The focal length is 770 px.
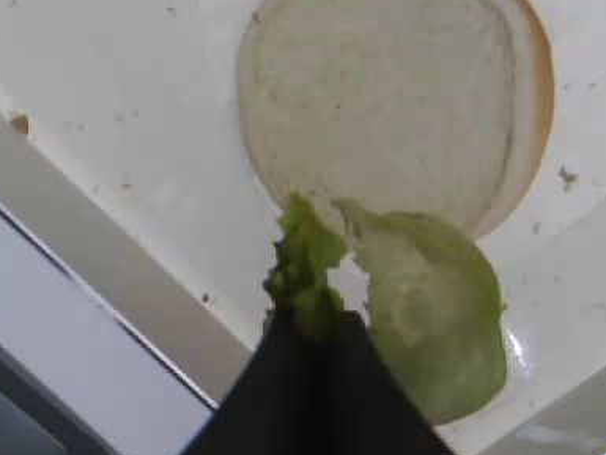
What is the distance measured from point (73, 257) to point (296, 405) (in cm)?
16.6

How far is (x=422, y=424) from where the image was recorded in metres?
0.087

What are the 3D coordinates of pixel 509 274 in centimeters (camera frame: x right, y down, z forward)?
(6.6, 1.5, 24.6)

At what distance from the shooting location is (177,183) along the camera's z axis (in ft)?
0.816

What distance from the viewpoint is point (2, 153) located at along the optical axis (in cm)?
24.2

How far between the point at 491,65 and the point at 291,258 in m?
0.116

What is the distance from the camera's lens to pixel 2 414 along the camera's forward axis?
1.577ft

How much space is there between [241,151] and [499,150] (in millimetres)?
79

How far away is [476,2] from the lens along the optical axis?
20.1 centimetres

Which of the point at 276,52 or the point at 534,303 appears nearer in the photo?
the point at 276,52

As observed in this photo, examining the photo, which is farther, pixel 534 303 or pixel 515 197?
pixel 534 303

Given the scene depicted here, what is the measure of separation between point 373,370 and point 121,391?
0.203 metres

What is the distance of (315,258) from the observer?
117 millimetres

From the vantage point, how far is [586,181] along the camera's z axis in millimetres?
231

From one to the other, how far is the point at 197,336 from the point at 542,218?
0.117m

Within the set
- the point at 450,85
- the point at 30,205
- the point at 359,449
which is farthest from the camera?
the point at 30,205

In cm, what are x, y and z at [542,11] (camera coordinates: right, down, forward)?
(6.8, -6.1, 21.4)

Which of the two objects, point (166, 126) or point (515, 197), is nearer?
point (515, 197)

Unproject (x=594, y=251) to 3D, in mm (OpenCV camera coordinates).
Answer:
(91, 7, 240)

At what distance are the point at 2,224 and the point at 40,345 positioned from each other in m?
0.047

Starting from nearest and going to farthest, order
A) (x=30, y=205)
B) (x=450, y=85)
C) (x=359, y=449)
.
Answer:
(x=359, y=449) < (x=450, y=85) < (x=30, y=205)

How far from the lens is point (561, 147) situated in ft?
0.749

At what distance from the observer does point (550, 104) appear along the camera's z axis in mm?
210
